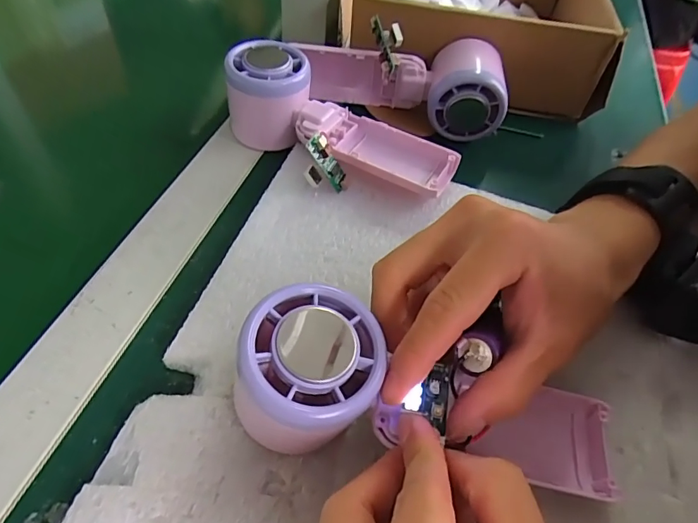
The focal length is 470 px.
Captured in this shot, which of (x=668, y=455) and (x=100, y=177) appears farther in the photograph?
(x=100, y=177)

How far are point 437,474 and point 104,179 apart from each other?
0.737 meters

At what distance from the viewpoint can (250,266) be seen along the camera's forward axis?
26.1cm

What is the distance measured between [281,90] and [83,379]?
0.202m

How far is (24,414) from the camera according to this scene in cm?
21.0

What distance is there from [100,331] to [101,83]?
594 millimetres

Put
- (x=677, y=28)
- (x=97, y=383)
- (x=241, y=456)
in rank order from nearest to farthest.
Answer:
(x=241, y=456)
(x=97, y=383)
(x=677, y=28)

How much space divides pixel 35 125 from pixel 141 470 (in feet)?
2.093

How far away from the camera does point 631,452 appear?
8.54 inches

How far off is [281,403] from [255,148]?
0.728 ft

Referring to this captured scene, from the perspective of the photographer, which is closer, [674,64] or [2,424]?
[2,424]

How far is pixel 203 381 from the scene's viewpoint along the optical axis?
21.8 cm

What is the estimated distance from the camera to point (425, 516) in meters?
0.132

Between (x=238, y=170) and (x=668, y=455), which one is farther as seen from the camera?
(x=238, y=170)

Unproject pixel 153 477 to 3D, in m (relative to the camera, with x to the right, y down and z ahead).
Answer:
(-0.079, 0.087, 0.190)

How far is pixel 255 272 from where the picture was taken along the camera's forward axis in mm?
258

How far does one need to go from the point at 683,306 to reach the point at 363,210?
0.593 feet

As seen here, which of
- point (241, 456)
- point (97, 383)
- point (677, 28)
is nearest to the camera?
point (241, 456)

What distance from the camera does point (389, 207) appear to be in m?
0.299

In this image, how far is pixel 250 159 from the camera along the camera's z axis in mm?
330

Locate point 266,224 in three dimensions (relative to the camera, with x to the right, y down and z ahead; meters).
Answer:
(-0.049, -0.022, 0.280)

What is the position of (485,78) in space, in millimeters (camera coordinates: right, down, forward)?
(95, -127, 326)

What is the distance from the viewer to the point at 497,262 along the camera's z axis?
0.172 meters
